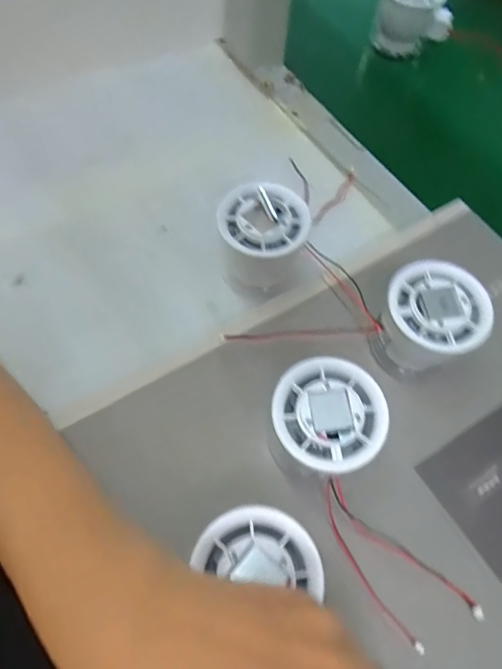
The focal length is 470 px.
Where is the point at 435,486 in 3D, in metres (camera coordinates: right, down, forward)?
(0.107, 0.088, 0.275)

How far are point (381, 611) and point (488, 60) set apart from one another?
50.4 centimetres

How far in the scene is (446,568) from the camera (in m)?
0.254

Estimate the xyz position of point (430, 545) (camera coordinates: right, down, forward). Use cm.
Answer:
(9.8, 11.5, 25.8)

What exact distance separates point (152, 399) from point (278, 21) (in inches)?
13.70

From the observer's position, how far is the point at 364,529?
254 millimetres

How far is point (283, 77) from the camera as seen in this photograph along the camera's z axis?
0.440m

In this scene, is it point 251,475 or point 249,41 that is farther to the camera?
point 249,41

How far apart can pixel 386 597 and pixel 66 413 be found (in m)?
0.205

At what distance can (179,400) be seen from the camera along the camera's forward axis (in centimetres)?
28.7

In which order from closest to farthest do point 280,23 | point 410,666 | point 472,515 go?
point 410,666 → point 472,515 → point 280,23

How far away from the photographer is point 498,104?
1.671 ft

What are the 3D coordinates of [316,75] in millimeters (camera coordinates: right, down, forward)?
(80, -317, 579)

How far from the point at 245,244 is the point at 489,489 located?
0.203 metres

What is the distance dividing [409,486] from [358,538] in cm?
4.5

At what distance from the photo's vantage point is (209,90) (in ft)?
1.536

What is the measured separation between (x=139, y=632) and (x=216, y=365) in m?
0.160

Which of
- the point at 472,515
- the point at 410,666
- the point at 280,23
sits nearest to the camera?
the point at 410,666

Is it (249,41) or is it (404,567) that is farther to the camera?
(249,41)

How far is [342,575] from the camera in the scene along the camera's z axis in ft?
0.799

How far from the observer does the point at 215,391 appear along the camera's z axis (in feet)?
0.953

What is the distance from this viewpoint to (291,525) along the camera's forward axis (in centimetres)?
21.4

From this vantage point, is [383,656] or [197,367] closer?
[383,656]
